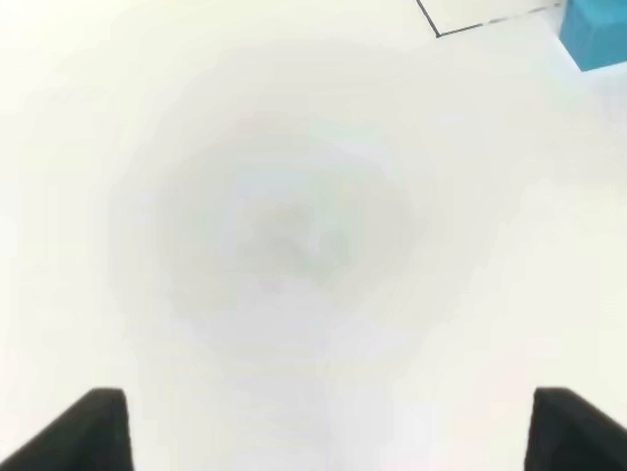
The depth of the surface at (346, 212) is 15 in.
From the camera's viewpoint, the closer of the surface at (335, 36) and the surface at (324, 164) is the surface at (324, 164).
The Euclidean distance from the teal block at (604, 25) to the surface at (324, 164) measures 8 in.
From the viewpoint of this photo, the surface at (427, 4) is 20 in away.
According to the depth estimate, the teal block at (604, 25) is 17 in from the camera.
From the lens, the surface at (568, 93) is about 17 in away.
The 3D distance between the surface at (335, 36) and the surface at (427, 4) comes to 3 in.
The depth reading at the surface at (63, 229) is 16 in.
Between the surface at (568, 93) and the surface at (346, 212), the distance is 7 in.
